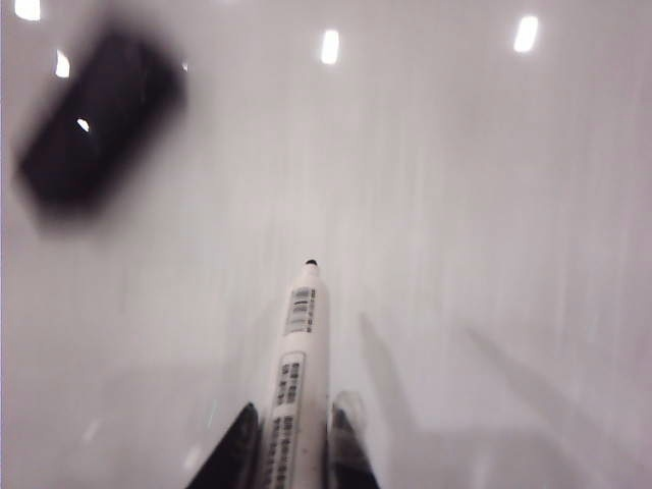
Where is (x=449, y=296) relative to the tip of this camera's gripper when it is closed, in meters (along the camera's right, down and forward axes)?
(0.068, -0.010, 0.138)

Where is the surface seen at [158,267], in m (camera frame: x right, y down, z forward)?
(-0.111, 0.016, 0.296)

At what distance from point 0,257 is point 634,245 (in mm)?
406

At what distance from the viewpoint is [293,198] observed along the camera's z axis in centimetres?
25.7

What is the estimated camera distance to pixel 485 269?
0.741 ft

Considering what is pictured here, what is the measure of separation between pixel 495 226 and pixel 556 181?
33 millimetres

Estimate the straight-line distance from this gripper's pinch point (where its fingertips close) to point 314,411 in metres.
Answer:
0.006

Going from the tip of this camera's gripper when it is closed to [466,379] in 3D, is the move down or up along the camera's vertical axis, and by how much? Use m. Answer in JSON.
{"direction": "down", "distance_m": 0.032}

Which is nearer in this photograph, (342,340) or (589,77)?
(589,77)

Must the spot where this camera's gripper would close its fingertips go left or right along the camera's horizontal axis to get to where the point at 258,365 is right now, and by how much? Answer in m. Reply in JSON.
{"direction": "left", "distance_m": 0.035}

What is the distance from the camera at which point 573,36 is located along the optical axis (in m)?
0.200

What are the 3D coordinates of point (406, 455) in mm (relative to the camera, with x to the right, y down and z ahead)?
(41, 115, 251)

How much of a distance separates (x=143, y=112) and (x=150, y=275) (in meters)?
0.101

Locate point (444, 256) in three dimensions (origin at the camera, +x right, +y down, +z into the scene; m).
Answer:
(0.056, 0.007, 0.232)

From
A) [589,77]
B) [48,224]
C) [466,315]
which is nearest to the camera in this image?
[589,77]

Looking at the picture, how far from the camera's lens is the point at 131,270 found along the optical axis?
304mm

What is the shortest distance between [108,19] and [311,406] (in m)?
0.285

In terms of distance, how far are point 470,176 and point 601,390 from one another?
0.115 metres

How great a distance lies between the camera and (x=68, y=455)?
346 mm

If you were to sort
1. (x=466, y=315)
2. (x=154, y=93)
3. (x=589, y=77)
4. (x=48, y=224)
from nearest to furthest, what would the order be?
(x=589, y=77) → (x=466, y=315) → (x=154, y=93) → (x=48, y=224)

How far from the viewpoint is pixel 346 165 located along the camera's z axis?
0.244 m

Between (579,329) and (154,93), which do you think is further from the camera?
(154,93)

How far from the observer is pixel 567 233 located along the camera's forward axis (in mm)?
211

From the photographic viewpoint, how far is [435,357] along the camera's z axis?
240mm

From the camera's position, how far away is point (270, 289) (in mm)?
270

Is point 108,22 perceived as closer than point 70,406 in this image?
Yes
